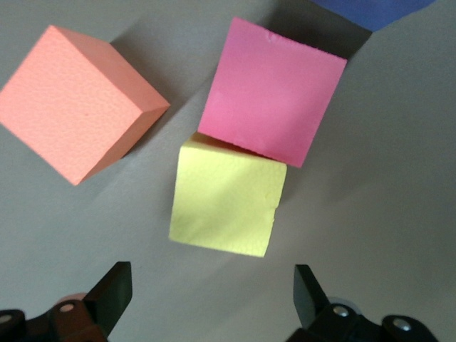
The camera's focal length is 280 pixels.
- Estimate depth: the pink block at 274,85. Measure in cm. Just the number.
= 14.0
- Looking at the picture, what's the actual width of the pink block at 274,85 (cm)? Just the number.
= 5.9
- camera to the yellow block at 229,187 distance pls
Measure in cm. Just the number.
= 15.3
